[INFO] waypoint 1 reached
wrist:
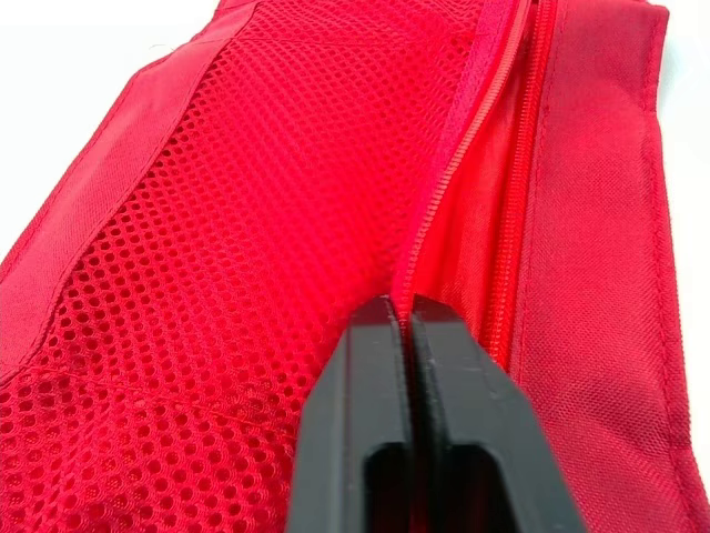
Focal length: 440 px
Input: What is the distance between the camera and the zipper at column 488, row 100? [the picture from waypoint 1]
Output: ~11.4 centimeters
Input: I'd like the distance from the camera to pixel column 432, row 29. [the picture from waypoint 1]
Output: ~14.4 centimeters
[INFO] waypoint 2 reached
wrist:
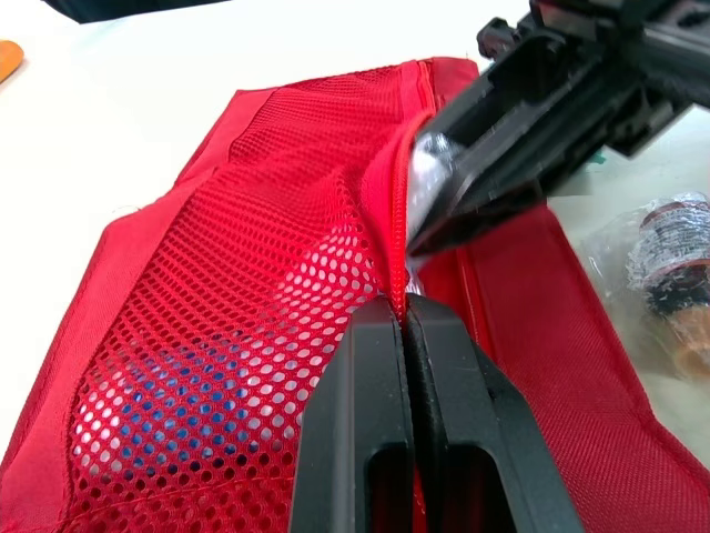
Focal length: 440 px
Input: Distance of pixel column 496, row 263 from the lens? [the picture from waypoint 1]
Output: ~10.2 centimeters
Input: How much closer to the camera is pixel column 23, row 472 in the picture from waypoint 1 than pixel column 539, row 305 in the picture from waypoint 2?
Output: 6.8 centimeters
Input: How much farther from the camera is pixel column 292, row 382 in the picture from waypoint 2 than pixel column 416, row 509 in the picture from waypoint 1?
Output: 3.8 centimeters
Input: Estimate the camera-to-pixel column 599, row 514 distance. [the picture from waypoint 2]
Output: ~11.0 centimeters
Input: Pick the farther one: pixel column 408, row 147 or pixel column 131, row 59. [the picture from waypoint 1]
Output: pixel column 131, row 59
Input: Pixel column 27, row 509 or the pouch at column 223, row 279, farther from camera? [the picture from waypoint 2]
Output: the pouch at column 223, row 279
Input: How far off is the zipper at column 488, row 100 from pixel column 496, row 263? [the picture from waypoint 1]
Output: ~4.4 centimeters
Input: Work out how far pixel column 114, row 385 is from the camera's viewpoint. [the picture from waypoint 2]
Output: ~11.5 centimeters
